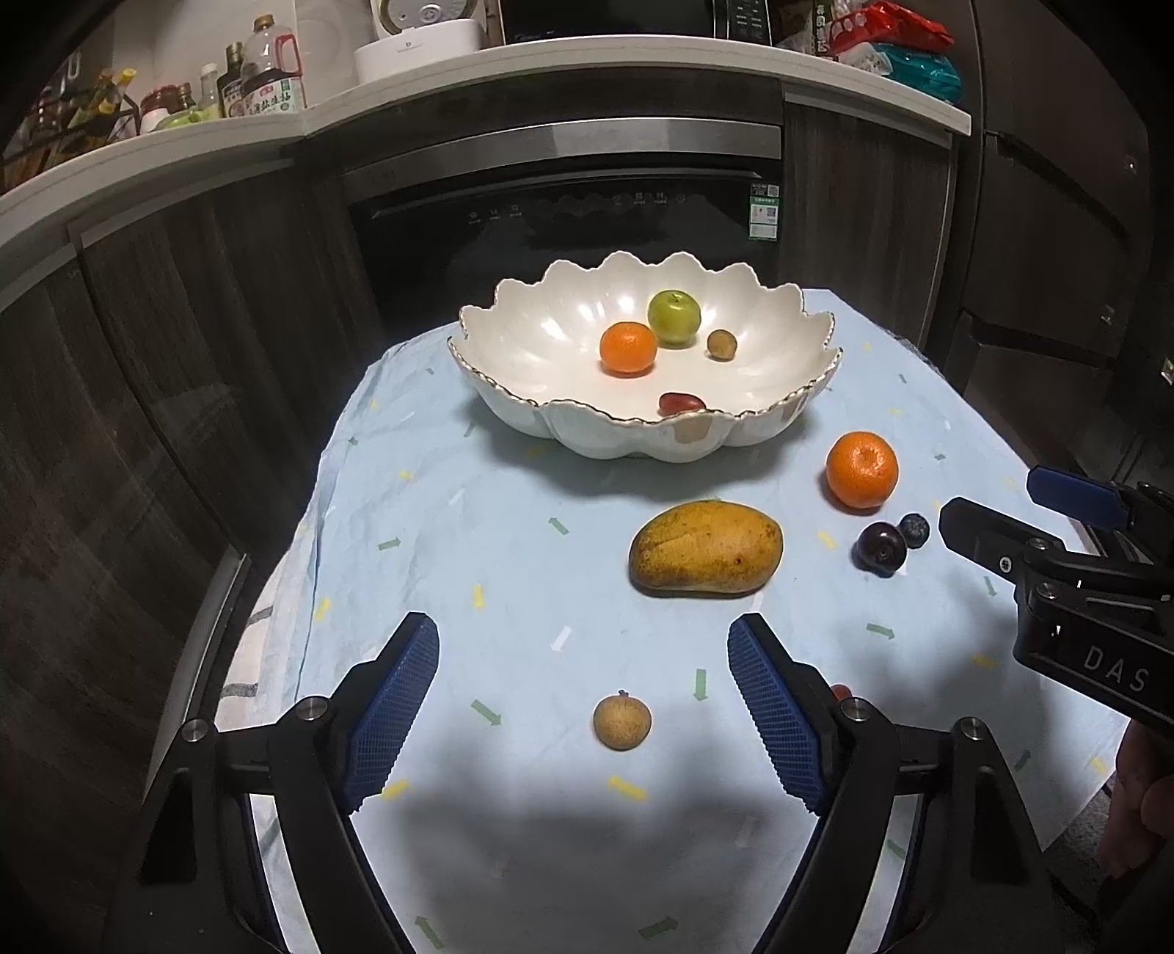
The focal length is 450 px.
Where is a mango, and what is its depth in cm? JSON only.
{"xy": [703, 544], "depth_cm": 19.9}
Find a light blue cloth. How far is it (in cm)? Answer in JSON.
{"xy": [511, 839], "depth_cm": 13.8}
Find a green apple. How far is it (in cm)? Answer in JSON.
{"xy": [674, 312], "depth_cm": 34.9}
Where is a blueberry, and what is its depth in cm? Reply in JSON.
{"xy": [882, 548], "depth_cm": 19.7}
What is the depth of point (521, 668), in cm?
19.4
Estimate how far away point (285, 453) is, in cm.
43.1
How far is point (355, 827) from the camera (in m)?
0.14
